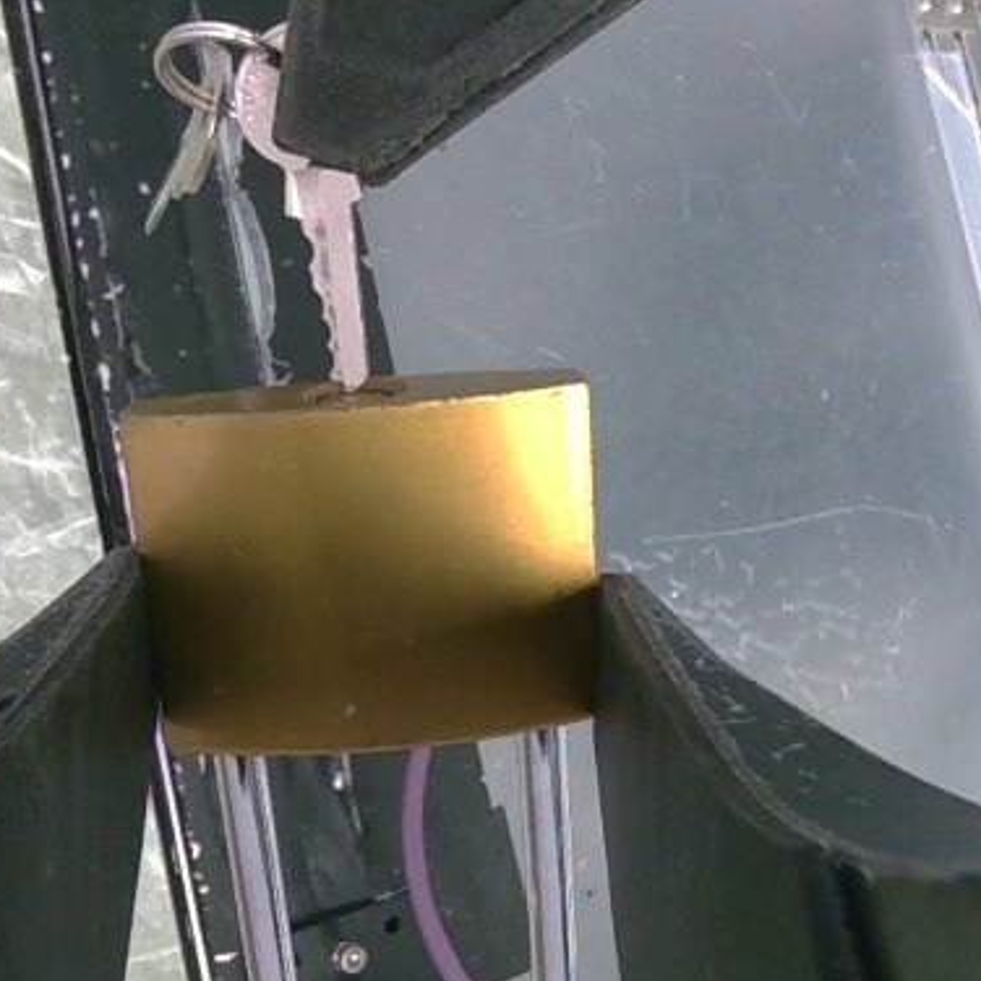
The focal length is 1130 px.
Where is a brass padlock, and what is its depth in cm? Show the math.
Pixel: (371, 517)
Opposite edges: (353, 391), (379, 748)
Span in pixels = sqrt((379 - 353)^2 + (748 - 391)^2) = 358 px
Real span: about 4.4 cm
Distance = focal length * real span / span in pixels = 1130 * 4.4 / 358 = 13.9 cm
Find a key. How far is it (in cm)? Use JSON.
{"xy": [324, 189], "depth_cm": 13.6}
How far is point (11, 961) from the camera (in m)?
0.084
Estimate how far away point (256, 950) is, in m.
0.164
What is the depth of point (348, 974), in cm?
41.2
